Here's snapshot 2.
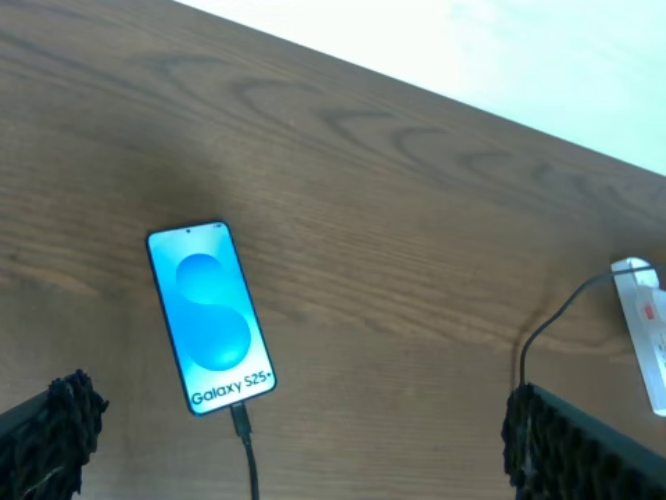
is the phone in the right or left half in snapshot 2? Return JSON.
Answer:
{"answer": "left"}
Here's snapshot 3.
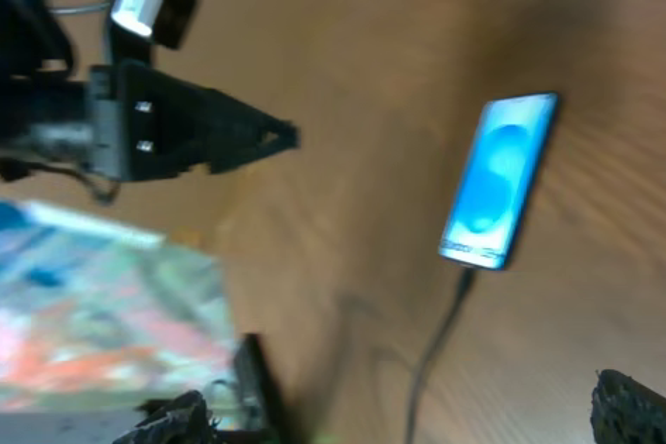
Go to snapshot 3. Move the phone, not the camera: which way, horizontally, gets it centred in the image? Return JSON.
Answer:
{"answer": "left"}
